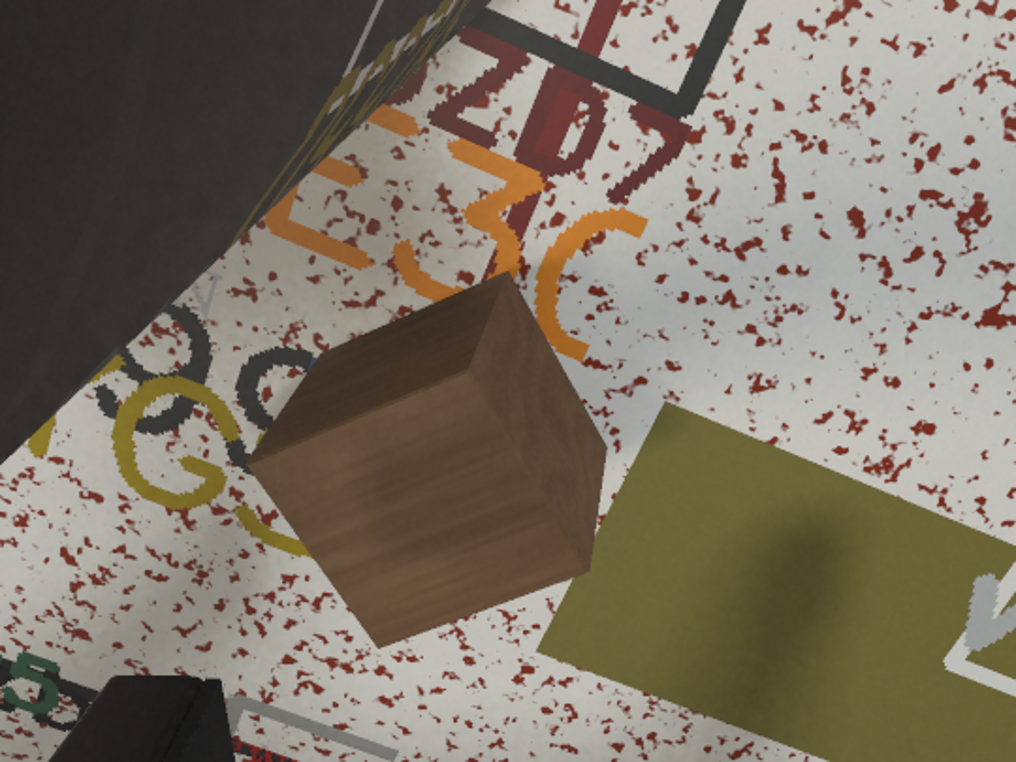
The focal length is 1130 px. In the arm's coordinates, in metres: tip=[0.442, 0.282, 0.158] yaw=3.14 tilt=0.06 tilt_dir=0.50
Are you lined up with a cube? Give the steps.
Cube: at (439, 463)
Spot straight below the gripper: (654, 410)
Gap right in the picture ≈ -0.024 m
Gap up in the picture ≈ 0.009 m (as if seen from straight overhead; perspective puts the point's pixel below the landing spot)
Picture right, in the arm's axes = (cos(yaw), sin(yaw)) = (cos(3.14), sin(3.14)) = (-1.000, 0.002)
Picture up, in the arm's axes = (-sin(yaw), cos(yaw)) = (-0.002, -1.000)
Move = gap right × picture right + gap up × picture up = -0.024 × (-1.000, 0.002) + 0.009 × (-0.002, -1.000) = (0.024, -0.009) m
New position = tip + move = (0.442, 0.282) + (0.024, -0.009) = (0.466, 0.273) m
Distance to move = √(0.024² + (-0.009)²) = 0.026 m
Lined up (within 0.02 m)? 0.026 ≥ 0.02, so no
